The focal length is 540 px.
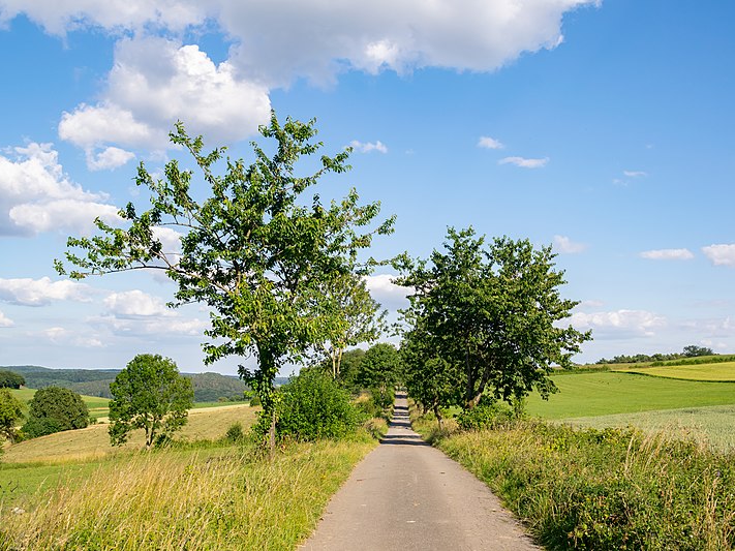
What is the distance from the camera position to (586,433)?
18.0m

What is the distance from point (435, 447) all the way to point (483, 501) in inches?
806

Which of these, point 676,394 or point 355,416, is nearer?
point 355,416

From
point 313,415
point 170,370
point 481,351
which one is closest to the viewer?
point 313,415

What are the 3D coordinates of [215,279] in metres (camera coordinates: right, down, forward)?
(-4.53, 0.13, 15.93)

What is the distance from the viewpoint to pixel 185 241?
50.0 ft

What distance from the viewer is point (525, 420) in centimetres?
2657

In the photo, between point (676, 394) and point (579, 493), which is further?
point (676, 394)

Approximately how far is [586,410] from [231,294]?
174ft

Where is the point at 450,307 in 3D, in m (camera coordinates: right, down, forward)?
(5.05, 1.97, 32.79)

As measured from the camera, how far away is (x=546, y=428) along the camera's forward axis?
831 inches

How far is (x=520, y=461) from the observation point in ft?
47.4

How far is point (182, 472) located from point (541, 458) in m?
9.07

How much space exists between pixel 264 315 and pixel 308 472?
426 centimetres

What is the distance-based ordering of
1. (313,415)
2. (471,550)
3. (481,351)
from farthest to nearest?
(481,351) > (313,415) > (471,550)

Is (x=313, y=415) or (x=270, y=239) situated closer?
(x=270, y=239)

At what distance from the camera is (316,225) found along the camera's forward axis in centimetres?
1498

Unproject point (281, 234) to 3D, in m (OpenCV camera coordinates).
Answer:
(-2.38, -1.14, 14.81)

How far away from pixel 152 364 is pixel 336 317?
49016mm

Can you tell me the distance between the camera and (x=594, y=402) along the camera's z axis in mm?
67760

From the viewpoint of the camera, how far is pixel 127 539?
6.14 metres

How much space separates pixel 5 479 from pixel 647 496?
4421 cm

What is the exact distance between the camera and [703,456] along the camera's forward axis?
1156cm
